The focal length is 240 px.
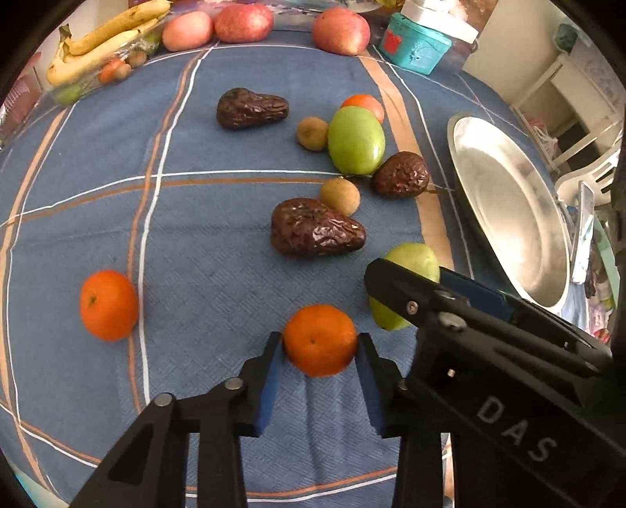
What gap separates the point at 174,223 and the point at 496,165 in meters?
0.339

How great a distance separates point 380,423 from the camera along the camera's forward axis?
0.063 m

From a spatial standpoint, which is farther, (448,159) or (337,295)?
(448,159)

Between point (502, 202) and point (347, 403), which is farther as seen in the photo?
point (502, 202)

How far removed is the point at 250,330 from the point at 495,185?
0.944 feet

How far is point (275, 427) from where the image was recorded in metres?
0.113

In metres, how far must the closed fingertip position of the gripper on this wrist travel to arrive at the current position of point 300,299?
0.023

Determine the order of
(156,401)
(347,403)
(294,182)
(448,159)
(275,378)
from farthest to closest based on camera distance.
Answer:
1. (448,159)
2. (294,182)
3. (347,403)
4. (275,378)
5. (156,401)

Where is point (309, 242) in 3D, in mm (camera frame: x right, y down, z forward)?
(-3, -16, 118)

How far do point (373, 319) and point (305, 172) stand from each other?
0.348 ft

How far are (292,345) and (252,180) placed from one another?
0.346ft

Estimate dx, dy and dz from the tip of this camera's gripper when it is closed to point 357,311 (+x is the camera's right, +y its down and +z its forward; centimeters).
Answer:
(2.4, -1.3, 0.9)

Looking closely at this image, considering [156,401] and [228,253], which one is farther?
[228,253]

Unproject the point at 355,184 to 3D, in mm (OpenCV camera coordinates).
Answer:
(27, -63, 159)

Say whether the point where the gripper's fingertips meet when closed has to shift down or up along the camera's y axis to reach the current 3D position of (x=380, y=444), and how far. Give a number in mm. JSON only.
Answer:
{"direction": "down", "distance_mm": 73}

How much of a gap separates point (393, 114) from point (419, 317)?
0.204 meters

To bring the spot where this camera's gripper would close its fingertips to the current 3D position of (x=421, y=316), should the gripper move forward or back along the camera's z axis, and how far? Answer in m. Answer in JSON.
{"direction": "back", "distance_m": 0.052}

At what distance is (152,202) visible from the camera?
12.8cm

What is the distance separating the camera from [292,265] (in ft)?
0.452

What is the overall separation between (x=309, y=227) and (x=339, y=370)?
0.233 ft

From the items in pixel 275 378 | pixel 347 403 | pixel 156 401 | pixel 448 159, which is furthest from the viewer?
pixel 448 159

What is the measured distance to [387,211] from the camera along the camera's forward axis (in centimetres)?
16.0

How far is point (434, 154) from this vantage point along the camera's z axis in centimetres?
18.7

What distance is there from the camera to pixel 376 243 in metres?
0.152

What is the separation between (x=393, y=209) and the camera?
0.162 m

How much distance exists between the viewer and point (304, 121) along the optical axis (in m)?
0.148

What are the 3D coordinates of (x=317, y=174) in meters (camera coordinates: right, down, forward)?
(0.001, -0.069, 0.155)
